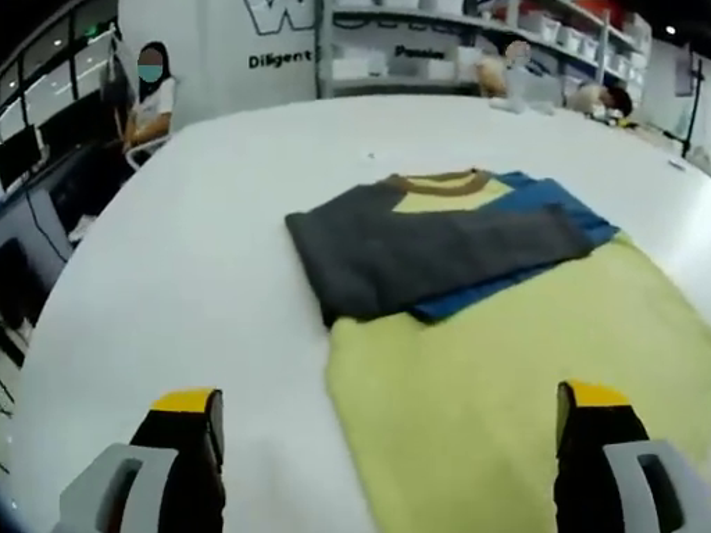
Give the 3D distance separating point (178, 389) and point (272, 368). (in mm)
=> 71 mm
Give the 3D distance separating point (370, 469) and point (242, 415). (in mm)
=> 78 mm
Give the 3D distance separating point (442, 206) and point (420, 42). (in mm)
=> 2701 mm
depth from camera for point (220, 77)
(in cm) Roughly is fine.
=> 187 cm
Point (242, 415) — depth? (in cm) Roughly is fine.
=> 15 cm
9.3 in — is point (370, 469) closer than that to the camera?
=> yep
